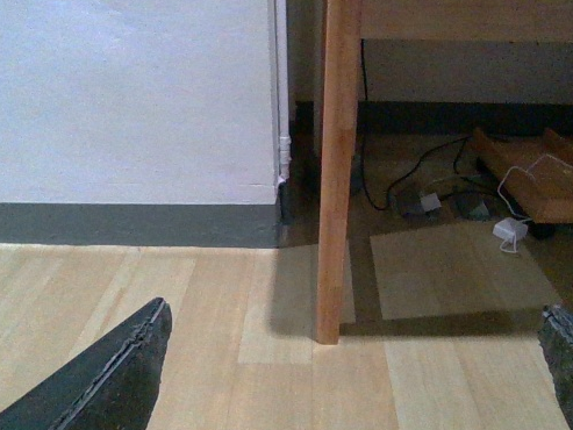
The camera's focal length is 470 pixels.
- Point <270, 341> is further than the plain leg located at <337, 133> by how much in centimeters?
- 21.9 centimeters
- How far away from the viewer does point <335, 91> sit in centimeters?
- 52.7 centimeters
- How far back from the lens is point <410, 424> in centimeters?
- 62.6 centimeters
